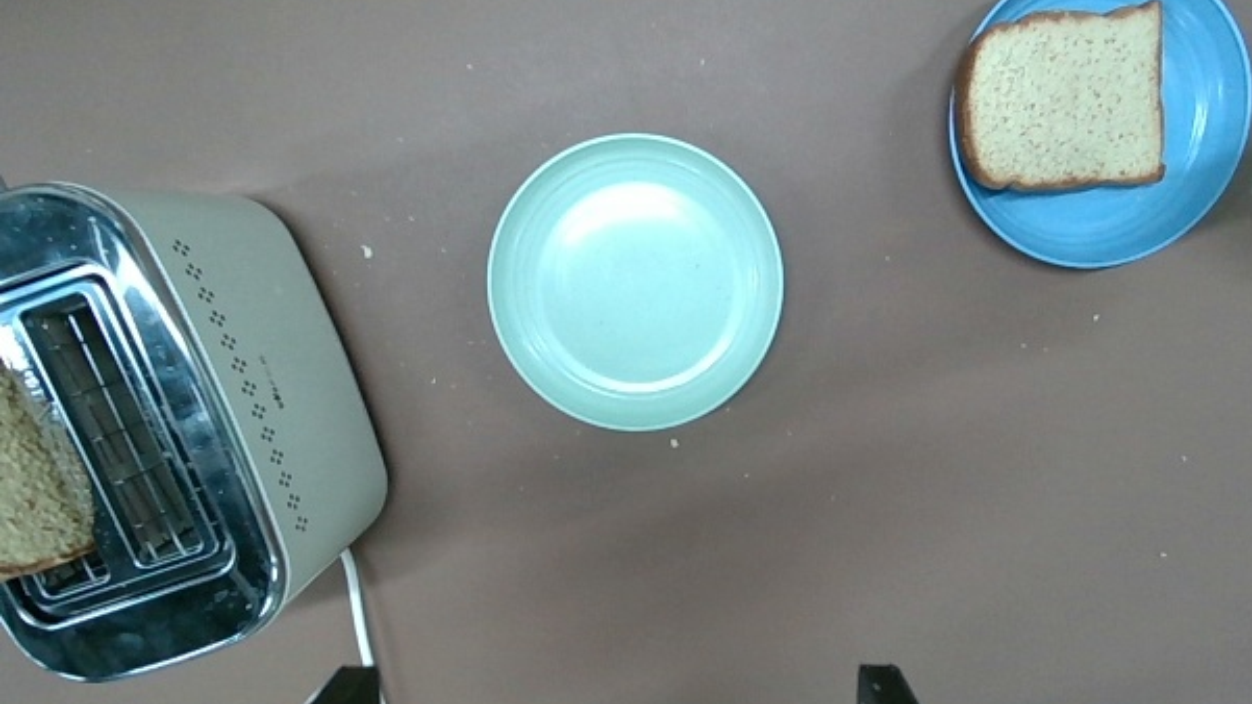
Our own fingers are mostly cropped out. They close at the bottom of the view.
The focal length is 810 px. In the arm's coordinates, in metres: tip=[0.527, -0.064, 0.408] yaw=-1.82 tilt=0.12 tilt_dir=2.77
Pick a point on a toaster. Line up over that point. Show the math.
Toaster: pixel (169, 332)
Going straight down, the gripper lands at: (667, 344)
Gap right in the picture ~ -0.238 m
Gap up in the picture ~ 0.039 m
Picture right, in the arm's axes = (cos(yaw), sin(yaw)) = (cos(-1.82), sin(-1.82)) = (-0.247, -0.969)
Picture up, in the arm's axes = (-sin(yaw), cos(yaw)) = (0.969, -0.247)
Move = gap right * picture right + gap up * picture up = -0.238 * (-0.247, -0.969) + 0.039 * (0.969, -0.247) = (0.097, 0.221) m
Target = tip + move = (0.527, -0.064) + (0.097, 0.221) = (0.624, 0.157) m
Distance to move = sqrt(0.097**2 + 0.221**2) = 0.241 m
Lined up already (within 0.02 m)? 0.241 >= 0.02, so no
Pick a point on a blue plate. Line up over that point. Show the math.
Blue plate: pixel (636, 259)
Going straight down, the gripper lands at: (667, 344)
Gap right in the picture ~ -0.020 m
Gap up in the picture ~ 0.059 m
Picture right, in the arm's axes = (cos(yaw), sin(yaw)) = (cos(-1.82), sin(-1.82)) = (-0.247, -0.969)
Picture up, in the arm's axes = (-sin(yaw), cos(yaw)) = (0.969, -0.247)
Move = gap right * picture right + gap up * picture up = -0.020 * (-0.247, -0.969) + 0.059 * (0.969, -0.247) = (0.062, 0.005) m
Target = tip + move = (0.527, -0.064) + (0.062, 0.005) = (0.589, -0.059) m
Distance to move = sqrt(0.062**2 + 0.005**2) = 0.062 m
Lined up already (within 0.02 m)? 0.062 >= 0.02, so no
